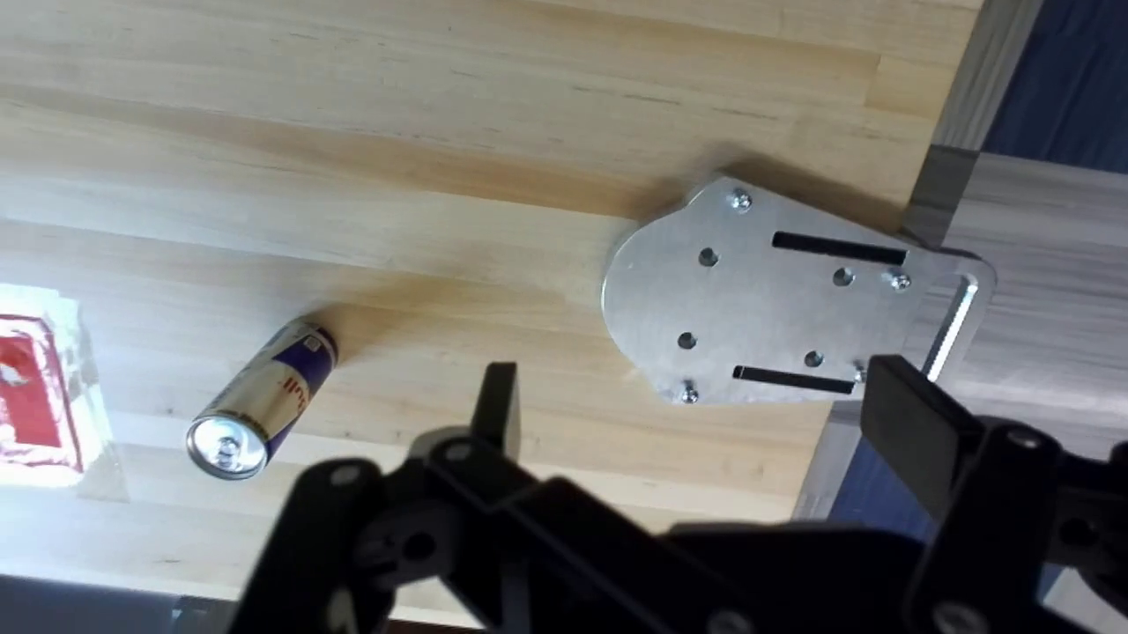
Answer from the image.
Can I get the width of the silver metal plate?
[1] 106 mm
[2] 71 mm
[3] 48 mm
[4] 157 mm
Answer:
4
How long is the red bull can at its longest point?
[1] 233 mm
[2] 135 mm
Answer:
2
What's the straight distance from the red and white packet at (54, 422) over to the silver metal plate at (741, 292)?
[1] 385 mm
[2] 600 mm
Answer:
2
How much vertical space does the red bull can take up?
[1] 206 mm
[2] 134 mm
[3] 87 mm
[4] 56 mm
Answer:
2
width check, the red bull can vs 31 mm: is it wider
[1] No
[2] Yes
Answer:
2
